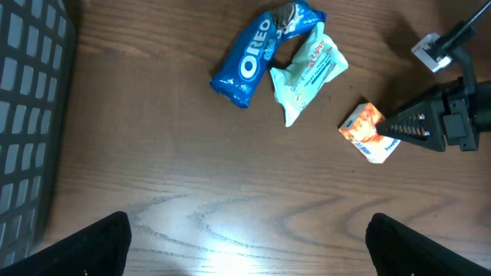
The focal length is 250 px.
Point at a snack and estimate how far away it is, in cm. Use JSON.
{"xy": [319, 62], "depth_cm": 32.0}
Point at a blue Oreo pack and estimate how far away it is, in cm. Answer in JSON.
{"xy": [288, 21], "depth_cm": 31.8}
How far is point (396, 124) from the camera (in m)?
0.323
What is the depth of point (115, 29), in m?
0.329
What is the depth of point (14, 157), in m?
0.224
